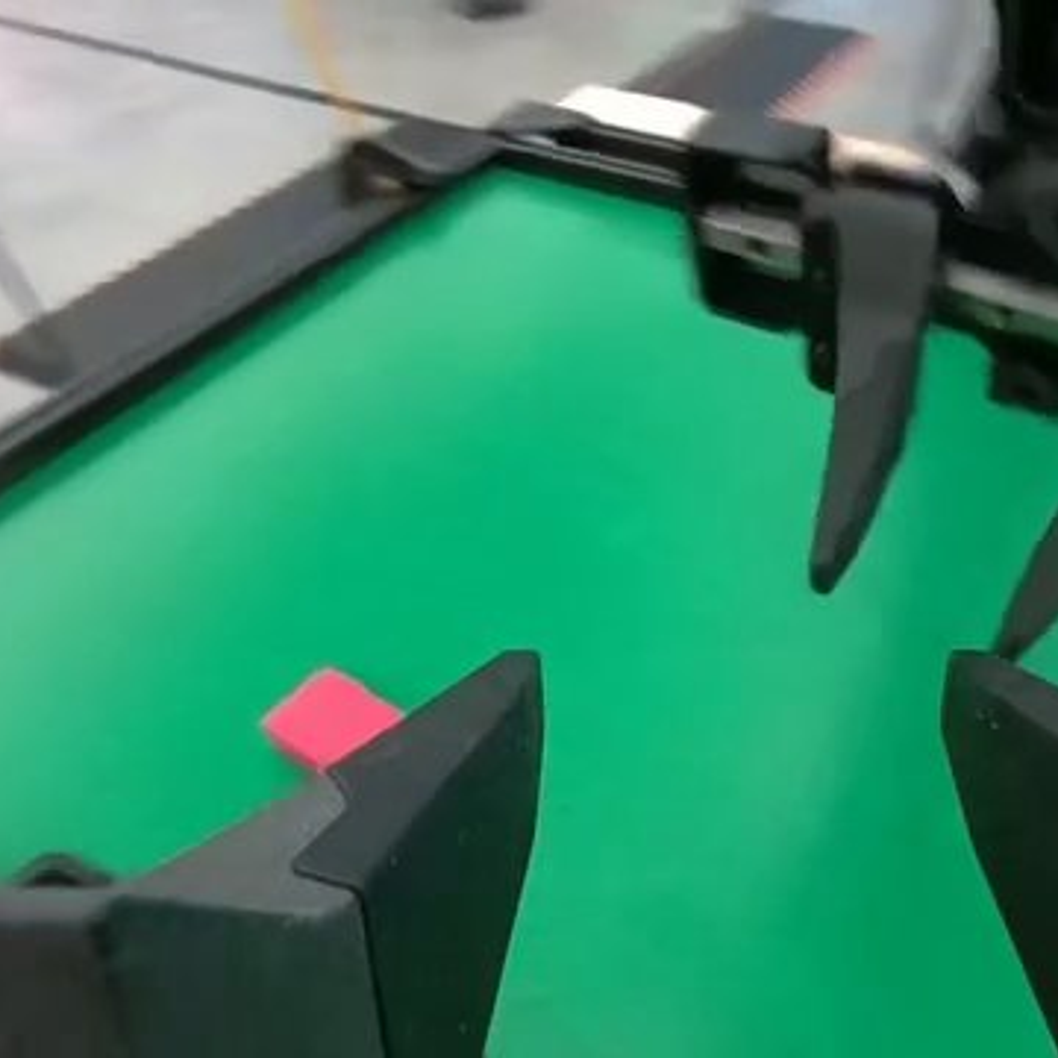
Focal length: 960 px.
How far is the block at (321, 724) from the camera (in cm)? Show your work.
Physical size ≈ 3.4 cm
Edges: (287, 754), (366, 688)
Size in the image = √((366 − 287)² + (754 − 688)²) = 103 px
Distance from the camera = focal length × physical size / size in the image = 960 × 3.4 / 103 = 31.7 cm
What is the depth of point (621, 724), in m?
0.36
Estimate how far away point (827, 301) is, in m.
0.22
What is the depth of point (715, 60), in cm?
340.3
